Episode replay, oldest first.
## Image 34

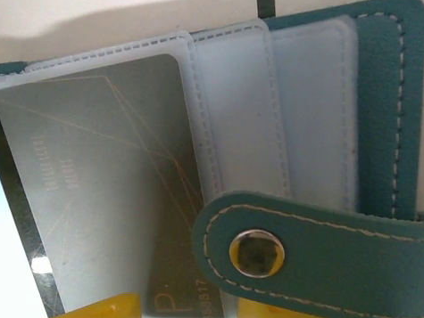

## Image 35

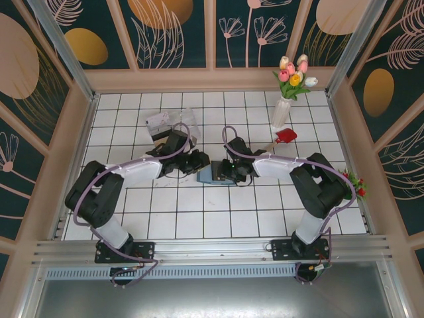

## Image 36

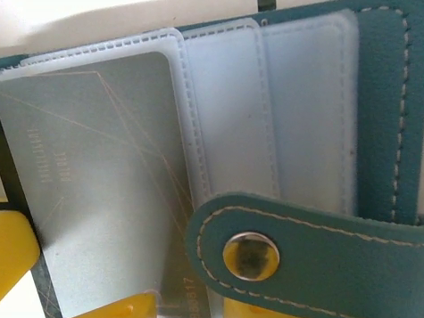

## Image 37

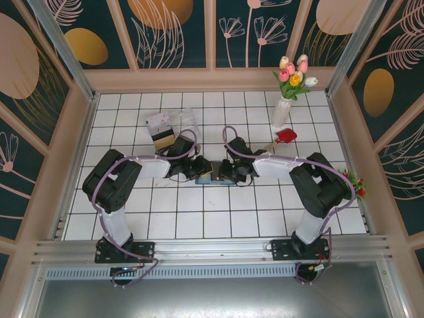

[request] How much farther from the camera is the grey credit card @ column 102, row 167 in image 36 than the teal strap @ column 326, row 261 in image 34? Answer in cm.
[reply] 2.6
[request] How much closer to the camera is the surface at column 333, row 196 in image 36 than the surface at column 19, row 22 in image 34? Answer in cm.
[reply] 3.7
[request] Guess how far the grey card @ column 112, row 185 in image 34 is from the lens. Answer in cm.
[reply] 8.5
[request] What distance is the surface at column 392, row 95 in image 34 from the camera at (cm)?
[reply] 6.9
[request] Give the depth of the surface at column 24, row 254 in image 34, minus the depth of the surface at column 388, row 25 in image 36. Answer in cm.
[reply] 3.2
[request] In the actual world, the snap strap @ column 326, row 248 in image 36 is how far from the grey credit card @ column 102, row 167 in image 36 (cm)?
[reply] 5.7
